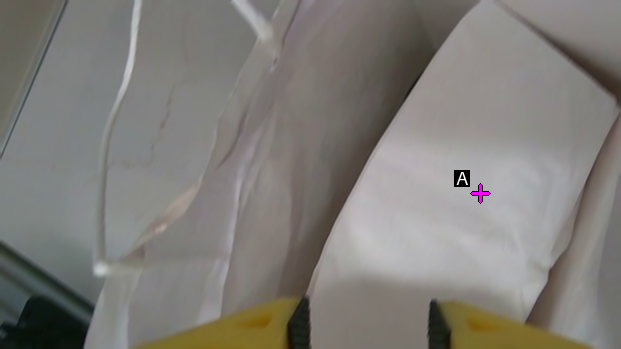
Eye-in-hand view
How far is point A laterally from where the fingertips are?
right 0.053m
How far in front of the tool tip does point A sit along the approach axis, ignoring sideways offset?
approximately 0.115m
